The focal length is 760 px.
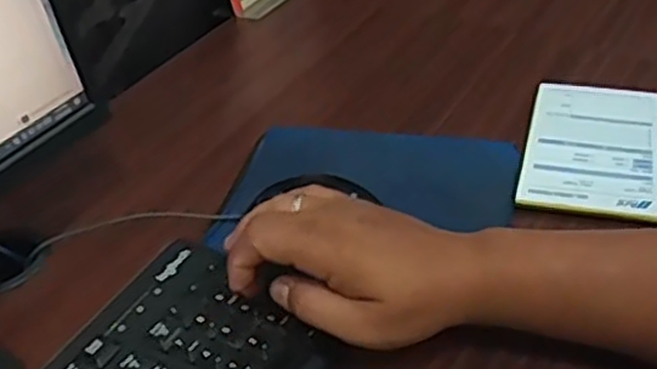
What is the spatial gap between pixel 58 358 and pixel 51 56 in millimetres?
192

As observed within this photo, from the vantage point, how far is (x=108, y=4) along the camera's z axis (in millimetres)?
732

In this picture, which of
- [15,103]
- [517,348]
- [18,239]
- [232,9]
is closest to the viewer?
[517,348]

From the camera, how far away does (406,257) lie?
1.358 feet

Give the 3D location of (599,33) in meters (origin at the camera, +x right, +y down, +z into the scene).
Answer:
(0.267, -0.149, 0.718)

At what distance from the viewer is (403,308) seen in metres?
0.403

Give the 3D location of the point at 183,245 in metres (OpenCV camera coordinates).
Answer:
(-0.094, 0.041, 0.525)

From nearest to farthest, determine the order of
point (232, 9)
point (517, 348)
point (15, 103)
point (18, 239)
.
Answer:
point (517, 348) → point (15, 103) → point (18, 239) → point (232, 9)

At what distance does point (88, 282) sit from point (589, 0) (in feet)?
1.845

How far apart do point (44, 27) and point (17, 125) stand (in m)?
0.064

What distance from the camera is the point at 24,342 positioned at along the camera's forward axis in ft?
1.641

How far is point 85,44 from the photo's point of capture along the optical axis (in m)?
0.717

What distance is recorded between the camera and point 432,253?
16.62 inches

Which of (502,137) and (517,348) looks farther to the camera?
(502,137)

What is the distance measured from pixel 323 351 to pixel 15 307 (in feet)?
0.713

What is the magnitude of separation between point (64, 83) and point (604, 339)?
0.380 m

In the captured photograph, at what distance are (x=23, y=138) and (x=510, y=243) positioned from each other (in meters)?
0.317

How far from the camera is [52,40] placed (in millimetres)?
515

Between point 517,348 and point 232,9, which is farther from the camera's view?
point 232,9

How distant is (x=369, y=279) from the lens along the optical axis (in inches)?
15.83

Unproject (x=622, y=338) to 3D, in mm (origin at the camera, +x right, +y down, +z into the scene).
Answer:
(163, 85, 398)

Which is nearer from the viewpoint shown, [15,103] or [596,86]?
[15,103]

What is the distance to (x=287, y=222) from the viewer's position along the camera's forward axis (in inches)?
16.52
